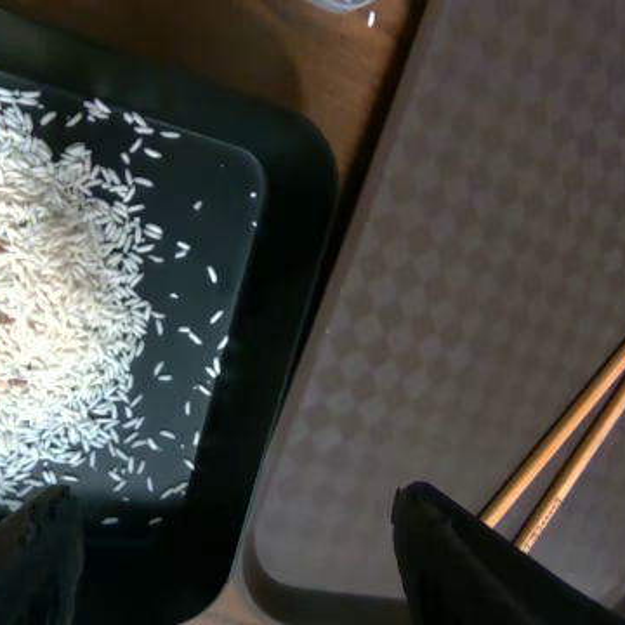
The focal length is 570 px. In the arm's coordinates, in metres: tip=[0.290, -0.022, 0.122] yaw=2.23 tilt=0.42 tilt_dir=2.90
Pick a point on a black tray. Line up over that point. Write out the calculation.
Black tray: pixel (157, 572)
Going straight down, the gripper lands at: (119, 338)
Offset right in the image ~ 0.010 m
Offset up in the image ~ -0.095 m
Image right, in the arm's axes = (cos(yaw), sin(yaw)) = (cos(2.23), sin(2.23)) = (-0.612, 0.790)
Image up, in the arm's axes = (-sin(yaw), cos(yaw)) = (-0.790, -0.612)
Move = offset right * image right + offset up * image up = 0.010 * (-0.612, 0.790) + (-0.095) * (-0.790, -0.612) = (0.069, 0.066) m
Target = tip + move = (0.290, -0.022) + (0.069, 0.066) = (0.359, 0.044) m
Distance to move = sqrt(0.069**2 + 0.066**2) = 0.095 m
Lined up already (within 0.02 m)? 0.095 >= 0.02, so no
